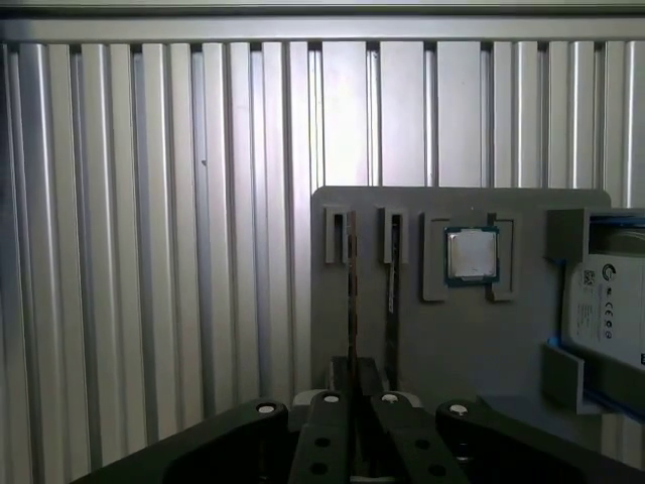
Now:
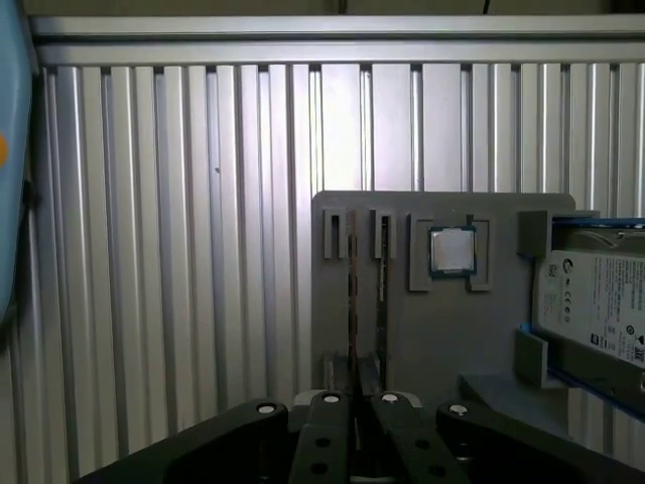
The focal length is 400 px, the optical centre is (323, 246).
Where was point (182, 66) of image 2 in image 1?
[163, 43]
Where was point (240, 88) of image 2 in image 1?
[229, 68]
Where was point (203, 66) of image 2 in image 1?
[186, 43]
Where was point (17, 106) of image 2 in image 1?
out of view
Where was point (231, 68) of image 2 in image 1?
[219, 45]
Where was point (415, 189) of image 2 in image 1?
[429, 184]
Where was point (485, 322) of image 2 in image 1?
[508, 335]
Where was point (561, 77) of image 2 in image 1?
[595, 56]
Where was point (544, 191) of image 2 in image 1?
[575, 186]
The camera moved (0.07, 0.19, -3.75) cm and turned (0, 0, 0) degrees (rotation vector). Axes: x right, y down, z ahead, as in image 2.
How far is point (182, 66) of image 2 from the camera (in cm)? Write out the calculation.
Same point in image 1: (163, 43)
Lens distortion: small
Corrected for the turn = (163, 43) rotated by (0, 0, 0) degrees = (163, 43)
Parallax in y = 43 - 66 = -23 px
Pixels from centre = 43 - 246 = -203 px
Depth = (focal length * move down - pixels from centre * move ahead) / parallax = (400 * 0.19 - (-203) * (-3.75)) / (-23) = (76 - 761.25) / (-23) = -685.25 / (-23) = 29.8 cm
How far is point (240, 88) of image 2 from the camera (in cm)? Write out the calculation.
Same point in image 1: (229, 68)
Lens distortion: small
Corrected for the turn = (229, 68) rotated by (0, 0, 0) degrees = (229, 68)
Parallax in y = 68 - 88 = -20 px
Pixels from centre = 68 - 246 = -178 px
Depth = (focal length * move down - pixels from centre * move ahead) / parallax = (400 * 0.19 - (-178) * (-3.75)) / (-20) = (76 - 667.5) / (-20) = -591.5 / (-20) = 29.6 cm
